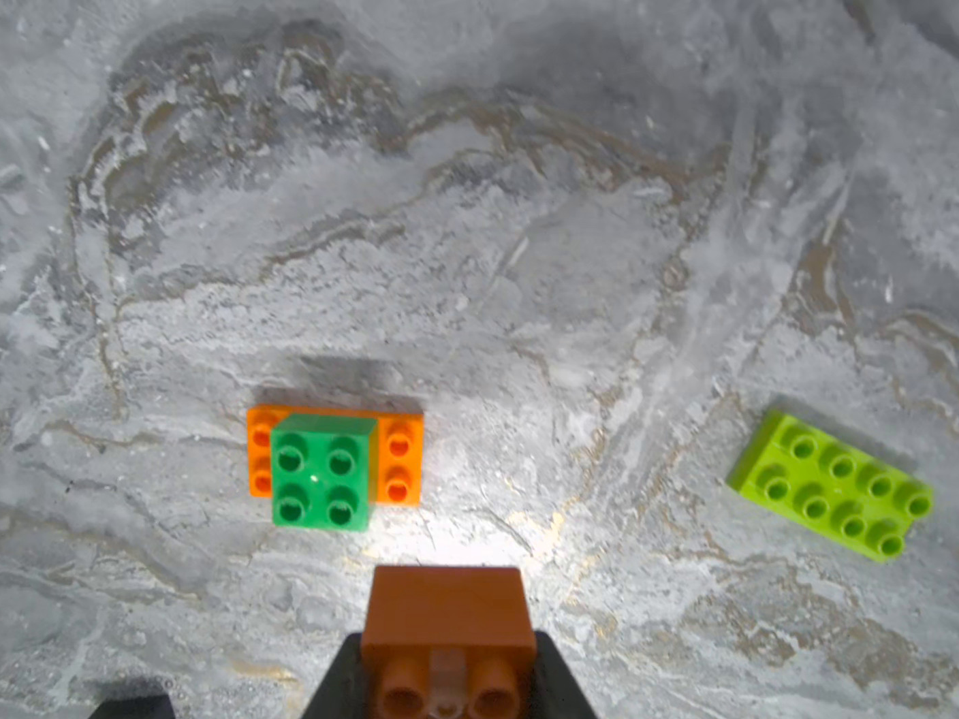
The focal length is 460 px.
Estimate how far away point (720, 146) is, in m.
0.154
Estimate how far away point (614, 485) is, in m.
0.179
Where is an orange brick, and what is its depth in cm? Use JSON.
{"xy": [400, 429], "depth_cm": 16.4}
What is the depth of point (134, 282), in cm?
16.5
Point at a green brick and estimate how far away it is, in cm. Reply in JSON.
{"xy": [805, 474], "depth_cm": 16.7}
